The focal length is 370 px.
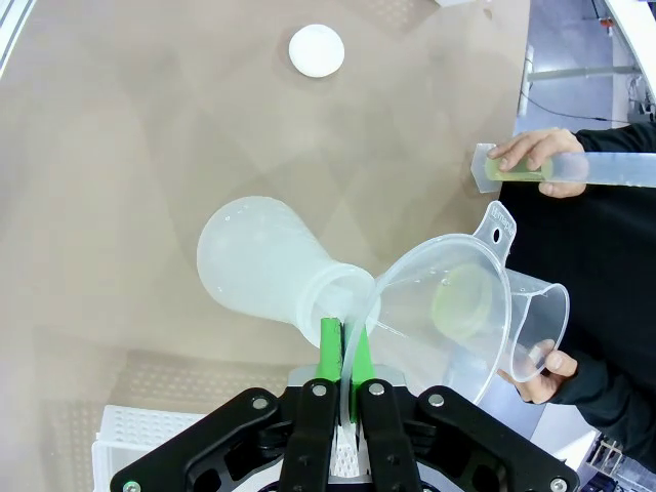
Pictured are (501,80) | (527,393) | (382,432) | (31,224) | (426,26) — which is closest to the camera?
(382,432)

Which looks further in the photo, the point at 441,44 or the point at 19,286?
the point at 441,44

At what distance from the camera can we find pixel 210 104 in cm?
29.3

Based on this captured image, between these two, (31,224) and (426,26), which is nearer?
(31,224)

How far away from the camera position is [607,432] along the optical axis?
0.382 m

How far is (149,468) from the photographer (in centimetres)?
6.9

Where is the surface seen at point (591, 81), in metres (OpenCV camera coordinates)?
(2.114, -1.374, 2.241)

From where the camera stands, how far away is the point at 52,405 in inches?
10.27

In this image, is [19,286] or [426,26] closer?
[19,286]

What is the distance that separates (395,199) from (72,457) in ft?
1.476

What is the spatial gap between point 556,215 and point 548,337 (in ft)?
0.721

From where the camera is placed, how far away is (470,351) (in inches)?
6.64

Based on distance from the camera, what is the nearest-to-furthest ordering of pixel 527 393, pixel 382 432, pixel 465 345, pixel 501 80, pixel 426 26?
pixel 382 432
pixel 465 345
pixel 527 393
pixel 426 26
pixel 501 80

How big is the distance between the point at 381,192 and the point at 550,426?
3.854 meters

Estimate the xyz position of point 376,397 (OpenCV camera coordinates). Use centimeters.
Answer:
(1.3, 4.1, 9.8)

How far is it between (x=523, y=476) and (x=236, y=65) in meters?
0.341

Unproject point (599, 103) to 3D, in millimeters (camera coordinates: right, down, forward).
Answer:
(2235, -1235, 2333)

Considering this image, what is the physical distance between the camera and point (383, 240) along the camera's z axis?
40.4 centimetres

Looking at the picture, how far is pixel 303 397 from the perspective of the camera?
9.9cm

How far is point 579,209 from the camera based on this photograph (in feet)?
1.431

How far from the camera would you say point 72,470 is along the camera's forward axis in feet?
0.895

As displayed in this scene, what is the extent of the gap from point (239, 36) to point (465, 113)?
293 mm

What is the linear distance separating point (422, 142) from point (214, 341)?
0.310 m
